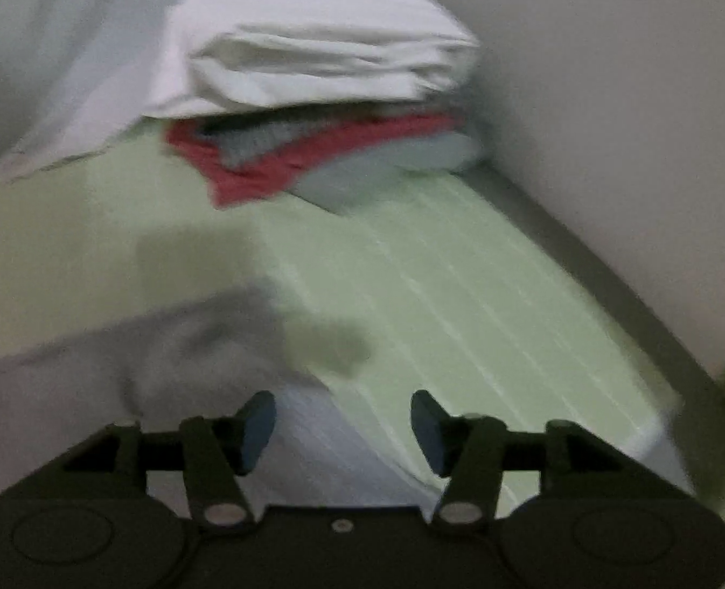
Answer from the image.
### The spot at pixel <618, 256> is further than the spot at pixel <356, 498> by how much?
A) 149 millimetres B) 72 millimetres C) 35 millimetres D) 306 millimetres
A

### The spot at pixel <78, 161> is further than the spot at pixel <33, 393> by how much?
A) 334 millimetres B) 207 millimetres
B

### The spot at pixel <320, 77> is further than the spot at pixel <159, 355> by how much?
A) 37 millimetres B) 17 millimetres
A

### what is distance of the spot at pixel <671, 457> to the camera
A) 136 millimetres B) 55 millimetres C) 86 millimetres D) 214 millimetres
D

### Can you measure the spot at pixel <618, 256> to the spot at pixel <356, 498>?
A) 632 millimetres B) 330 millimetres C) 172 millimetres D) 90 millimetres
B

